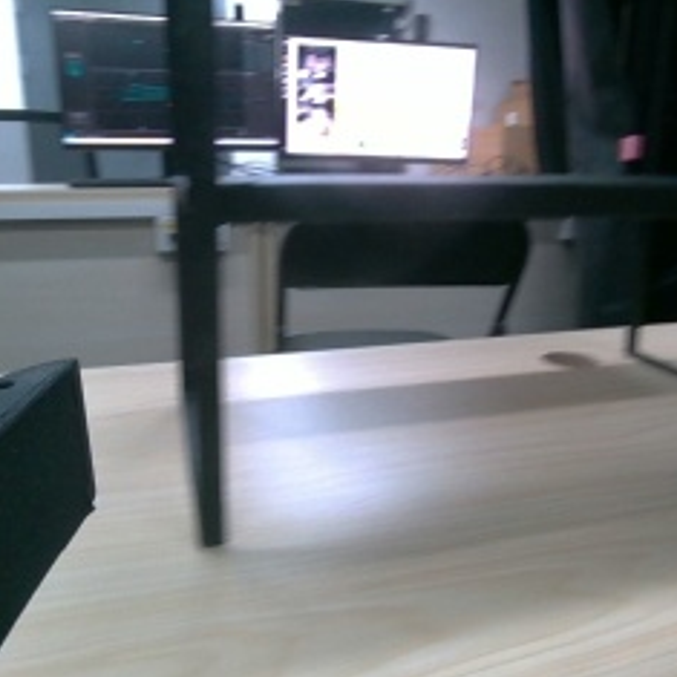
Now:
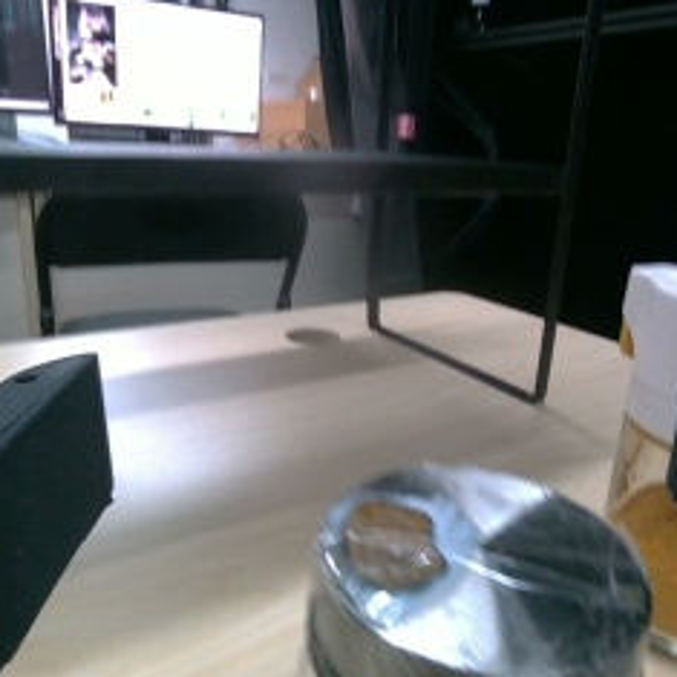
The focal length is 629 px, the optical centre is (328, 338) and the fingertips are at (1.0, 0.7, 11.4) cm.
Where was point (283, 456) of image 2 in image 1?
[547, 478]
